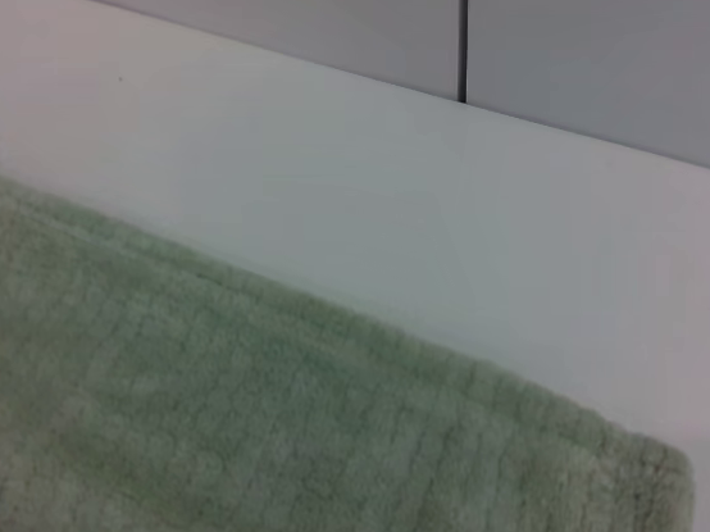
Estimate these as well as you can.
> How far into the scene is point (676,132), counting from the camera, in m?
around 0.292 metres
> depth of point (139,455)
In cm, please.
around 24.3 centimetres
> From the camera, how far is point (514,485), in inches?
around 9.0 inches
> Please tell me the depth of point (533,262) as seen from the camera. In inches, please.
around 11.0 inches
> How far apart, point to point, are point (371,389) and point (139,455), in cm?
around 7.5 centimetres
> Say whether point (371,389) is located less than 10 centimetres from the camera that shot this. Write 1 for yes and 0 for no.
0
